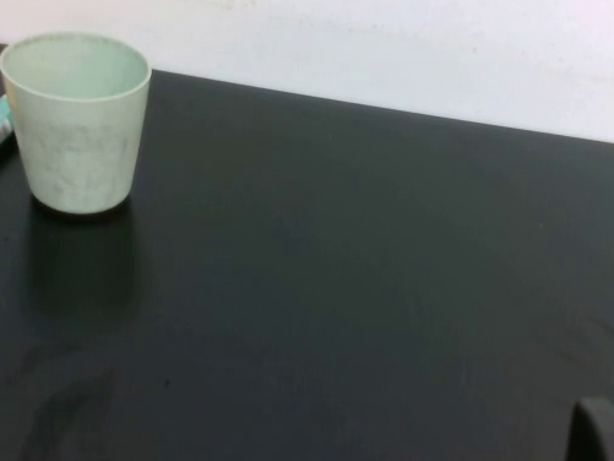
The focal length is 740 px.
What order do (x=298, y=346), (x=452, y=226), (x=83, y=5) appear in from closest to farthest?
(x=298, y=346) < (x=452, y=226) < (x=83, y=5)

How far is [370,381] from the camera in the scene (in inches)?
15.61

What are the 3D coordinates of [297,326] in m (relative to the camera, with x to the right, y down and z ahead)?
(-0.006, 0.055, 0.419)

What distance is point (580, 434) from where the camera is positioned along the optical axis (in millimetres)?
107

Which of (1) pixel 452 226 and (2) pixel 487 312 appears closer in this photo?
(2) pixel 487 312

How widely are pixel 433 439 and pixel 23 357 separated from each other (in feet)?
0.684

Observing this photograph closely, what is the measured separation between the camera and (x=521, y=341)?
17.42 inches

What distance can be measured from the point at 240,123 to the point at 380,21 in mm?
143

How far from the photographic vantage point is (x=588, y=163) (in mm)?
631

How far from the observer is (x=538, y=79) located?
0.636m

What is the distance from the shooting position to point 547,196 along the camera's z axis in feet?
1.894

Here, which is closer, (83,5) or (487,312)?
(487,312)

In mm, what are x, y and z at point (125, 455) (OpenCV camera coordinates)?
(-82, 102, 337)

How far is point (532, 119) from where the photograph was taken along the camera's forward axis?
66.0 centimetres

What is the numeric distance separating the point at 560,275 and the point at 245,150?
0.793ft

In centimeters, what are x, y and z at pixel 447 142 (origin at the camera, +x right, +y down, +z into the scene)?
(11.7, -7.3, 61.6)

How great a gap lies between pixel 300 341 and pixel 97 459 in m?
0.126

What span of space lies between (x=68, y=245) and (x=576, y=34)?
434mm

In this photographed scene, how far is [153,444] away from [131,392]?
0.032m

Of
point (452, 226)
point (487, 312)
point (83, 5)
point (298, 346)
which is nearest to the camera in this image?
point (298, 346)

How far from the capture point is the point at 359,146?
0.586 meters

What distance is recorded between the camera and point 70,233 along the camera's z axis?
1.467 ft

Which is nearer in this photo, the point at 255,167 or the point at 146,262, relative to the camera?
the point at 146,262
